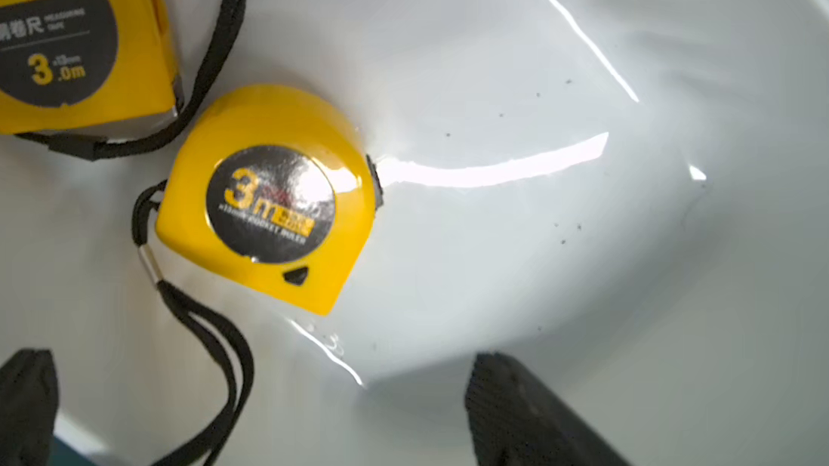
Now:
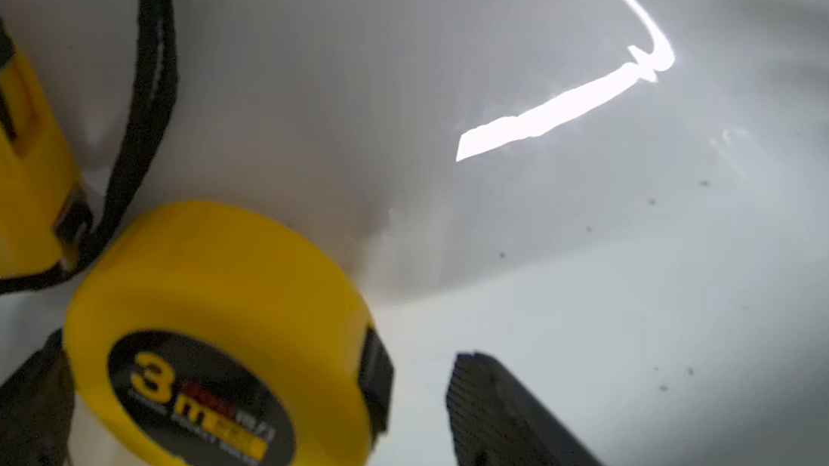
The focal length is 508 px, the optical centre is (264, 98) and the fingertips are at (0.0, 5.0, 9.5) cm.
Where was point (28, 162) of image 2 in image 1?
[163, 40]
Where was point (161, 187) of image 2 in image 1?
[230, 81]
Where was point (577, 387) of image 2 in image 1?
[505, 244]
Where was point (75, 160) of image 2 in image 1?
[174, 65]
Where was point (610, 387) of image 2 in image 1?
[528, 243]
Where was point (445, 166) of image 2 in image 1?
[414, 72]
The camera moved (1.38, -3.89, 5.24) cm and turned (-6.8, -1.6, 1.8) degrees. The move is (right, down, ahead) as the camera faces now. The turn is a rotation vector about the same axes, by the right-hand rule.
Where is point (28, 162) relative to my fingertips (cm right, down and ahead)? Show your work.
Same point in image 1: (163, 40)
Lens distortion: small
Without the rotation = (163, 40) rotated by (6.8, 1.6, -1.8) degrees = (173, -19)
Shift in y = -19 - 162 = -181 px
Pixels from centre = -19 - 98 = -117 px
Depth = (focal length * move down - pixels from centre * move ahead) / shift = (508 * (-3.89) - (-117) * 5.24) / (-181) = (-1976.12 - (-613.08)) / (-181) = -1363.04 / (-181) = 7.5 cm
Right of the camera = (x - centre x) * depth / focal length = (28 - 264) * 7.5 / 508 = -3.5 cm
Down from the camera = (y - centre y) * depth / focal length = (162 - 98) * 7.5 / 508 = 0.9 cm
Offset = (right, down, depth) - fingertips = (-3.5, 0.9, 7.5) - (0.0, 5.0, 9.5) = (-3.5, -4.1, -2.0) cm
Would the fingertips close on that exact spot? no
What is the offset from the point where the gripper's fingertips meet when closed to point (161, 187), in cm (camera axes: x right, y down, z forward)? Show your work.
Same point in image 1: (230, 81)
Lens distortion: small
Without the rotation = (230, 81) rotated by (6.8, 1.6, -1.8) degrees = (242, 21)
Shift in y = 21 - 187 = -166 px
Pixels from centre = 21 - 98 = -77 px
Depth = (focal length * move down - pixels from centre * move ahead) / shift = (508 * (-3.89) - (-77) * 5.24) / (-166) = (-1976.12 - (-403.48)) / (-166) = -1572.64 / (-166) = 9.5 cm
Right of the camera = (x - centre x) * depth / focal length = (161 - 264) * 9.5 / 508 = -1.9 cm
Down from the camera = (y - centre y) * depth / focal length = (187 - 98) * 9.5 / 508 = 1.7 cm
Offset = (right, down, depth) - fingertips = (-1.9, 1.7, 9.5) - (0.0, 5.0, 9.5) = (-1.9, -3.3, 0.0) cm
Would the fingertips close on that exact spot? no
